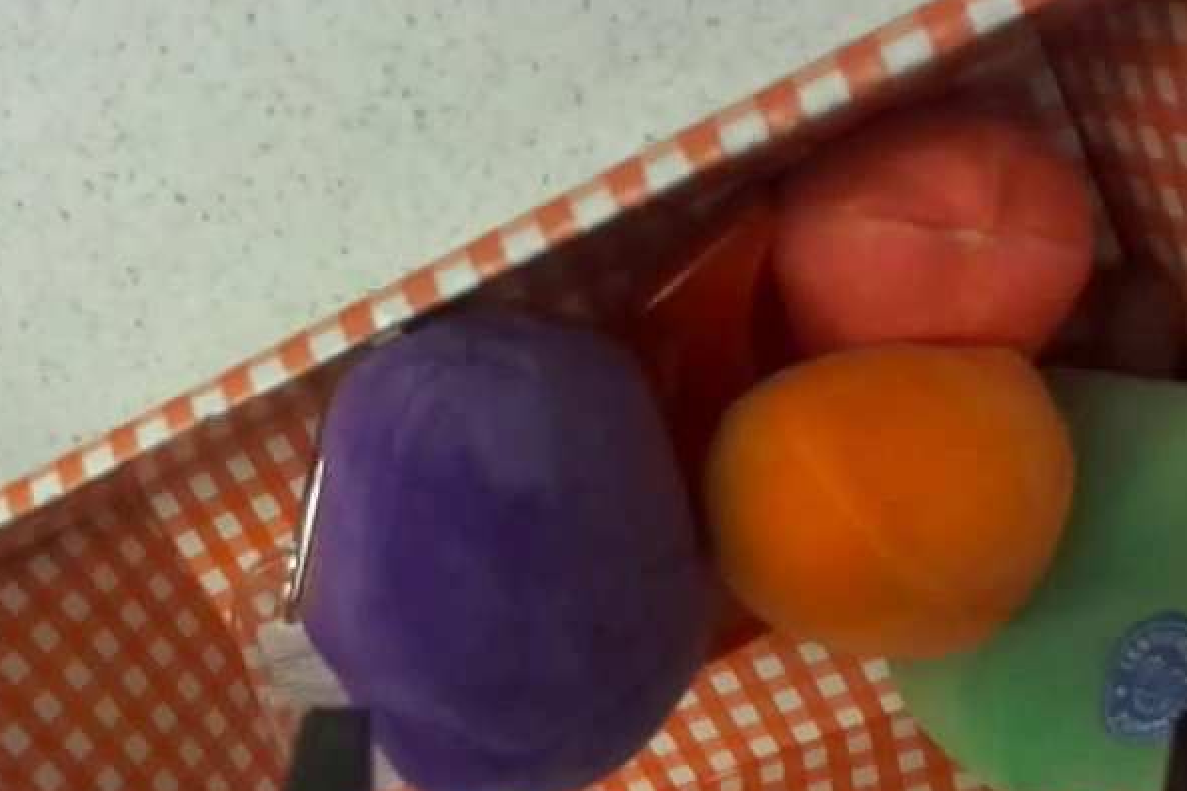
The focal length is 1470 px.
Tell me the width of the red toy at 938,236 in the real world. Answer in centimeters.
3.5 centimeters wide.
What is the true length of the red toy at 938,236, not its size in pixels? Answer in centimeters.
It's about 5.0 centimeters long.
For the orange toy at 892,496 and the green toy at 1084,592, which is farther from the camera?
The green toy, I'd say.
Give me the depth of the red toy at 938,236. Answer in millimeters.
About 225 millimeters from the camera.
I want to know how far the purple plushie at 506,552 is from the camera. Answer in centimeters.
20.1 centimeters from the camera.
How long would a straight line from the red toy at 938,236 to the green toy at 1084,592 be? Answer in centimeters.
I get 7.1 centimeters.
